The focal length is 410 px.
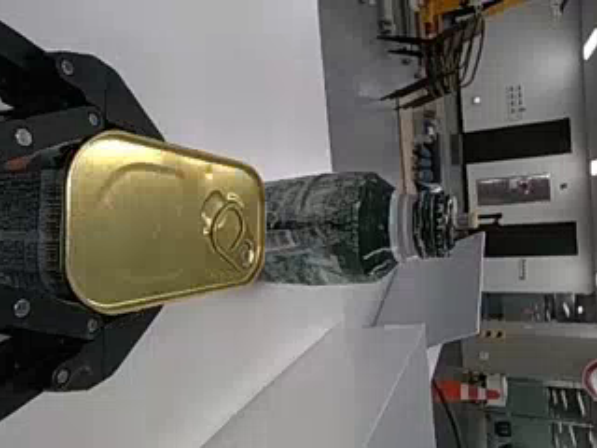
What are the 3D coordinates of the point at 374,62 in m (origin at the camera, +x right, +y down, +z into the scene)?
(0.703, -1.494, 3.669)

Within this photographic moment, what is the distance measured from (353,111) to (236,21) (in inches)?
118.83

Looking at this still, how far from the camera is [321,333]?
0.373 metres

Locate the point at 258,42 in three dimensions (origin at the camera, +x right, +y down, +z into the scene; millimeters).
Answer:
(-31, -143, 319)

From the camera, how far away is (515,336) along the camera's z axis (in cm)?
710.9

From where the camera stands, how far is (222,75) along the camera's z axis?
0.277 meters

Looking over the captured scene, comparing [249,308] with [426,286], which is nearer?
[249,308]

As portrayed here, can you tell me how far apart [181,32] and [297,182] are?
112mm

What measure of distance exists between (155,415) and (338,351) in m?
0.154

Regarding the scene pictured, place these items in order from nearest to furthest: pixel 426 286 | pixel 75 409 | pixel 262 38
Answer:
1. pixel 75 409
2. pixel 262 38
3. pixel 426 286

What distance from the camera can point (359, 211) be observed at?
0.215 m

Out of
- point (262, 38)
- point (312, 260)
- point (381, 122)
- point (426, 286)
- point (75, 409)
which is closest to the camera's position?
point (75, 409)

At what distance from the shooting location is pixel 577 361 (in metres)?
6.685

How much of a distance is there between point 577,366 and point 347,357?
840.4 cm

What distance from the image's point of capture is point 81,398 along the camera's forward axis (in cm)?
17.7

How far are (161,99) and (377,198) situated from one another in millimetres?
131

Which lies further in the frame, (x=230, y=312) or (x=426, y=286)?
(x=426, y=286)

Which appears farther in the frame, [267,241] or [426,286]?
[426,286]

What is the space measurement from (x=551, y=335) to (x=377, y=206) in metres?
8.292

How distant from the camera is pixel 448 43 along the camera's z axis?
11.037 feet

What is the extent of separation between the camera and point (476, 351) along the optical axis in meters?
7.475

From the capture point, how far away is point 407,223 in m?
0.214

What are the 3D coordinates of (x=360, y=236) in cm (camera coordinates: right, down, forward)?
(3.4, 0.7, 21.6)
